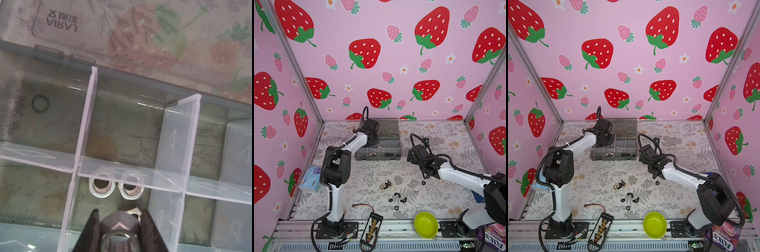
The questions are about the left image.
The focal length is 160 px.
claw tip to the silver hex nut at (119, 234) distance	1.1 cm
